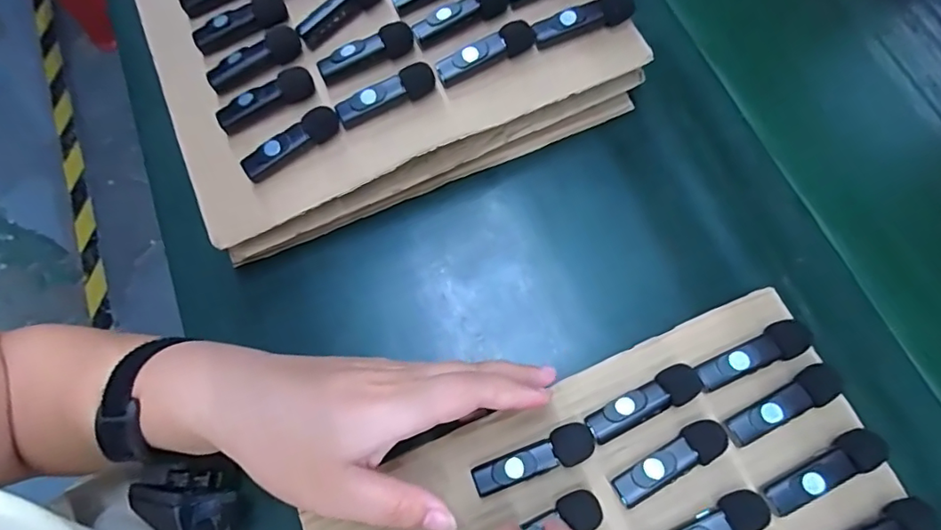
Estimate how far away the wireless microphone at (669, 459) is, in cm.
26.9
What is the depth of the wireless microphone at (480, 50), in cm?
32.5
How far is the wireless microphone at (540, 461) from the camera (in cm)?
27.3
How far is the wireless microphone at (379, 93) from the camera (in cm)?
32.1
